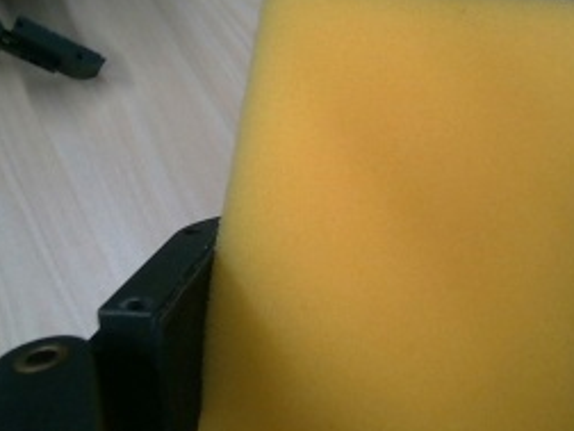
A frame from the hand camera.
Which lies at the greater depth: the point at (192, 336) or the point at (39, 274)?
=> the point at (39, 274)
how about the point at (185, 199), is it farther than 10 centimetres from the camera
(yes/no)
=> yes
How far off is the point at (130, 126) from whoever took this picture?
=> 27.4 centimetres
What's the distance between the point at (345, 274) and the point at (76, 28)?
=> 28.4 centimetres
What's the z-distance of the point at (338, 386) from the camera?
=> 7.7 centimetres
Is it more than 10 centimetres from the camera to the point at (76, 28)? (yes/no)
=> yes
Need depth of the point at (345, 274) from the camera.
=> 7.9 centimetres
